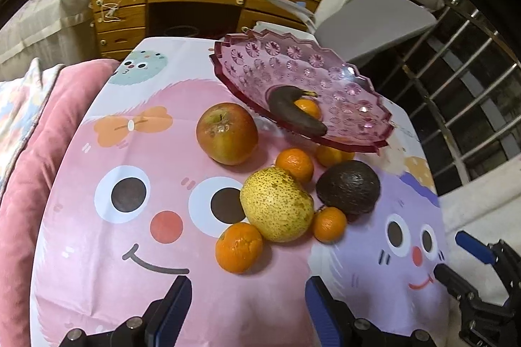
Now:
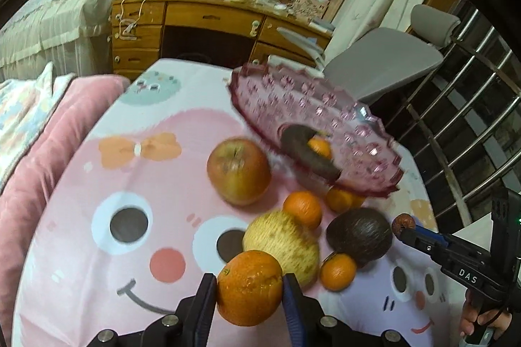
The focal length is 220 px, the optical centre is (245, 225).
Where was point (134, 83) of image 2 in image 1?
[122, 64]
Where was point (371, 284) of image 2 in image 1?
[366, 238]
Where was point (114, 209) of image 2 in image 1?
[114, 182]
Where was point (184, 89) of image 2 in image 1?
[171, 63]
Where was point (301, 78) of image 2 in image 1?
[287, 41]
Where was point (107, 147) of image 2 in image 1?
[102, 127]
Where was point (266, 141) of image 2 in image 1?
[252, 104]
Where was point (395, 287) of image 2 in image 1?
[390, 241]
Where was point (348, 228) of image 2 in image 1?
[334, 182]
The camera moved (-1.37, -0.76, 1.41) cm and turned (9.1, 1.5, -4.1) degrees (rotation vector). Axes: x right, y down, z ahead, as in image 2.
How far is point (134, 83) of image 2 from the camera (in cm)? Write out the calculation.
In image 1: (122, 64)
Lens distortion: too large to triangulate
Depth ≈ 28.9 cm
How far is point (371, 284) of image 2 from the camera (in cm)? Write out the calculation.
In image 1: (366, 238)
Lens distortion: too large to triangulate
Depth ≈ 24.2 cm
